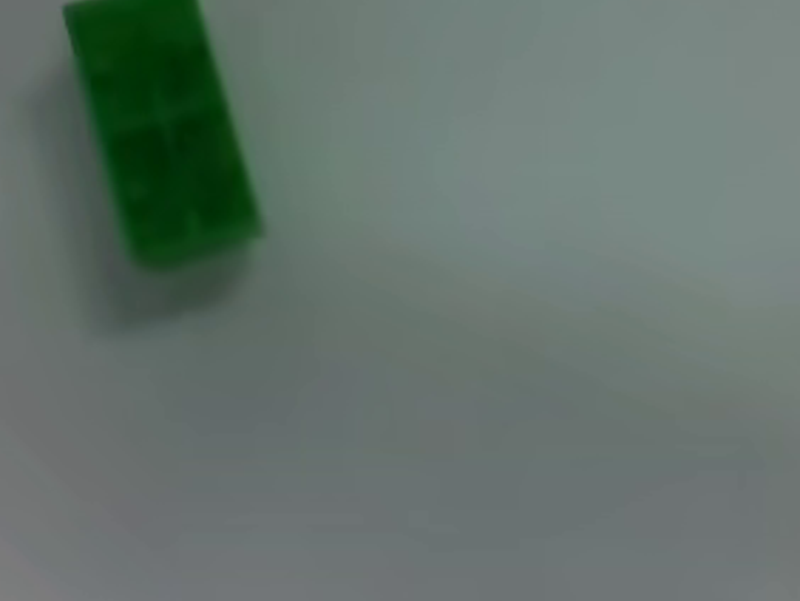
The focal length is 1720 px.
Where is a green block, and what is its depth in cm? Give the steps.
Location: (182, 194)
Edge pixels: (100, 141), (225, 105)
Span in the image = √((225 - 100)² + (141 - 105)²) = 130 px
True span ≈ 1.5 cm
Depth = focal length × true span / span in the image = 1720 × 1.5 / 130 = 19.8 cm
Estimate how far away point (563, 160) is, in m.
0.209
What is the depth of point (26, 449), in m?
0.205
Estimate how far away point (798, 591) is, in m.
0.198
